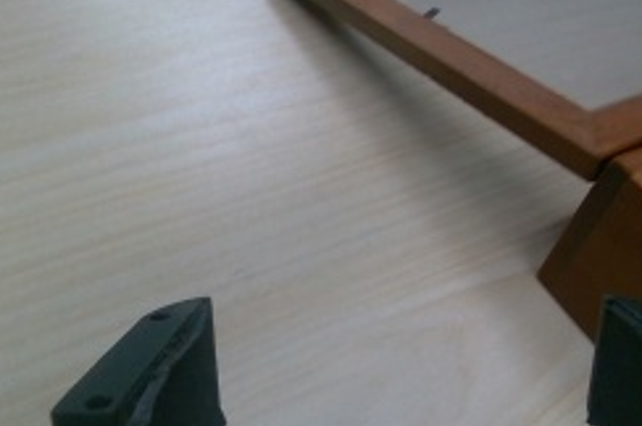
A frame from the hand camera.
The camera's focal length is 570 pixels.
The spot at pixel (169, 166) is 0.000 m above the tabletop.
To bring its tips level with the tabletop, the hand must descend 0.047 m.
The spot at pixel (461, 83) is 0.033 m above the tabletop.
